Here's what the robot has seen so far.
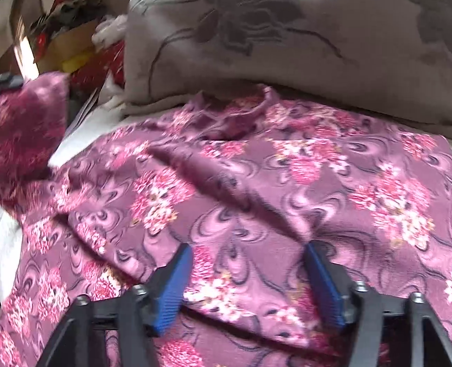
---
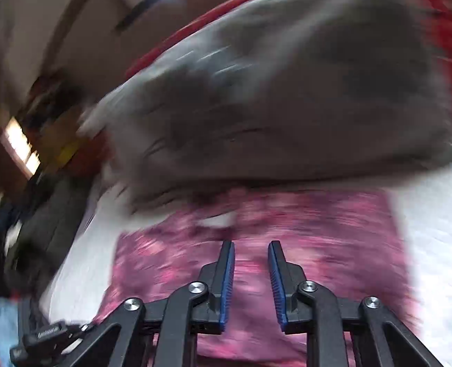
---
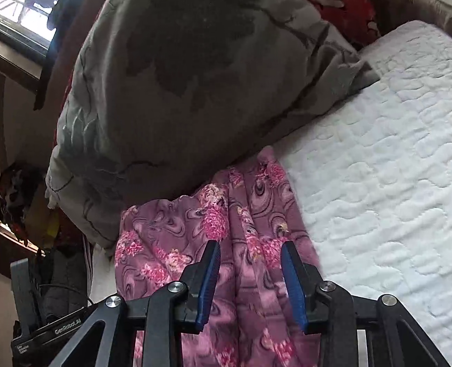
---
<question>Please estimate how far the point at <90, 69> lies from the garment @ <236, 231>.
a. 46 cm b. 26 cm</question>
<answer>b</answer>
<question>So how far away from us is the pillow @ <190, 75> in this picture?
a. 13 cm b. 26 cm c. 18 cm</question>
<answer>c</answer>
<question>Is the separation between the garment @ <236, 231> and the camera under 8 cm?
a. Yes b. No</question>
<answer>b</answer>
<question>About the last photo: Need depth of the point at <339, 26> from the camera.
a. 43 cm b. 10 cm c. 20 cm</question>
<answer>c</answer>
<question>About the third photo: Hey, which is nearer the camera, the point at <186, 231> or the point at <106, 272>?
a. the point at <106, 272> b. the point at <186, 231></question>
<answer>b</answer>
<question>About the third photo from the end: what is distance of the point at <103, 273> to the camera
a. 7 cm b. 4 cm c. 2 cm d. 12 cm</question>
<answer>d</answer>
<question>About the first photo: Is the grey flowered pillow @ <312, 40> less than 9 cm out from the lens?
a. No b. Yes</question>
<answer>a</answer>
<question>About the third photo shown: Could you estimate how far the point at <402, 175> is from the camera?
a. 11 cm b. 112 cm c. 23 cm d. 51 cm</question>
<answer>a</answer>
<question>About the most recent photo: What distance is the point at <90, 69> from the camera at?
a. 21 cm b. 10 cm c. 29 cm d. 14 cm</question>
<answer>a</answer>
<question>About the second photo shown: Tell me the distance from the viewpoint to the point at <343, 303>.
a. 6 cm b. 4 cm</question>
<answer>a</answer>
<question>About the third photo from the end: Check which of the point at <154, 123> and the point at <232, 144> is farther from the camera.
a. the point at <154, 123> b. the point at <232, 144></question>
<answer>a</answer>
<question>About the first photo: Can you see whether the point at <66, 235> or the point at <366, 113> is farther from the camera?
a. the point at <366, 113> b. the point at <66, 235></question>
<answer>a</answer>
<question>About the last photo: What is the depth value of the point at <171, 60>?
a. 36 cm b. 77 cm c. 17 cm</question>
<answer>c</answer>
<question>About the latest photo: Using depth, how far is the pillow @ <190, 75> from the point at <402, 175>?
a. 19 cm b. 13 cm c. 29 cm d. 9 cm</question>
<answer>a</answer>
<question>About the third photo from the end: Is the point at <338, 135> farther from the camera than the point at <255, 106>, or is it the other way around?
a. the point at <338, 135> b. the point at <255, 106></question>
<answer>b</answer>
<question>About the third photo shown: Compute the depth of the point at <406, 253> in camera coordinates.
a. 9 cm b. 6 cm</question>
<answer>a</answer>
